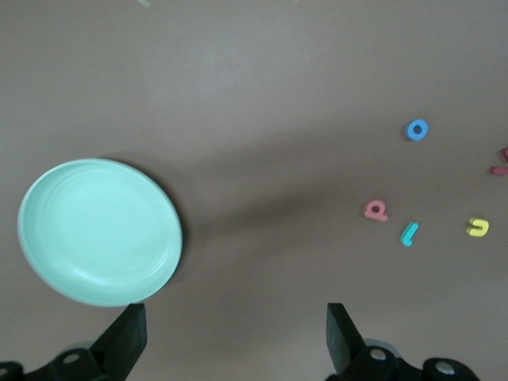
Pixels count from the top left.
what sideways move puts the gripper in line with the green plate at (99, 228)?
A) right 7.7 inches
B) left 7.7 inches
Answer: B
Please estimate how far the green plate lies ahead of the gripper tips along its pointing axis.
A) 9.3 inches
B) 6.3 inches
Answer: A
